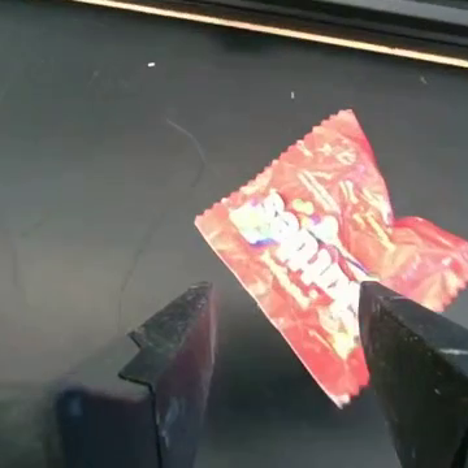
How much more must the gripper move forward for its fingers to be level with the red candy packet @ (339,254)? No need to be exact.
Approximately 5 cm.
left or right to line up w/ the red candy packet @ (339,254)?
Right.
